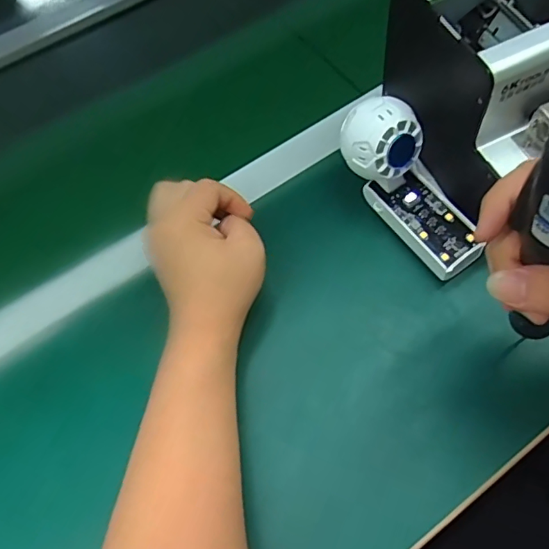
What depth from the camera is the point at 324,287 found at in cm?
42.0

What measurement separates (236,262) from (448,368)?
17.8 cm

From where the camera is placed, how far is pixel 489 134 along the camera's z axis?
1.194ft

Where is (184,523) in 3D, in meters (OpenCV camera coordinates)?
(-0.052, 0.145, 0.305)

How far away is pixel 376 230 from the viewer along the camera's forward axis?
0.441 meters

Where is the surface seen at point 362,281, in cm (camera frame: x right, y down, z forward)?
(7.4, 0.6, 42.3)

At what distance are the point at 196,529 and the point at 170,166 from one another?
64.4 centimetres

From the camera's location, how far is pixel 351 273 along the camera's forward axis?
1.404 feet

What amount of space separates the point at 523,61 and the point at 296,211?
213 mm

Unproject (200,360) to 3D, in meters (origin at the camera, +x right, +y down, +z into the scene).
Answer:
(-0.048, 0.058, 0.350)

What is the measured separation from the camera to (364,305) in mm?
413

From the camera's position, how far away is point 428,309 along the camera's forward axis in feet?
1.331

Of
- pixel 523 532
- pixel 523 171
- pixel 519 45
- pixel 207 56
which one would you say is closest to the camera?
pixel 523 171

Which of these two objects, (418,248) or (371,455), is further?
(418,248)

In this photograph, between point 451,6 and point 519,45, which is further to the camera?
point 451,6

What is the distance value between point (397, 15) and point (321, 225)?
18.0 cm

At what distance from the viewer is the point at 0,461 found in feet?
1.336

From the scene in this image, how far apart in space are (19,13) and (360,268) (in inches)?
26.87

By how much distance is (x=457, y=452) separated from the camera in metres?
0.357

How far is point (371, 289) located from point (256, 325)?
10.0 centimetres

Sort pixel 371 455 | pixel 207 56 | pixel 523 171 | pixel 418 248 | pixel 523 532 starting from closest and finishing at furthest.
1. pixel 523 171
2. pixel 371 455
3. pixel 418 248
4. pixel 523 532
5. pixel 207 56

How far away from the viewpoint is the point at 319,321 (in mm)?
404

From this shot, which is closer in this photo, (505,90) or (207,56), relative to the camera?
(505,90)
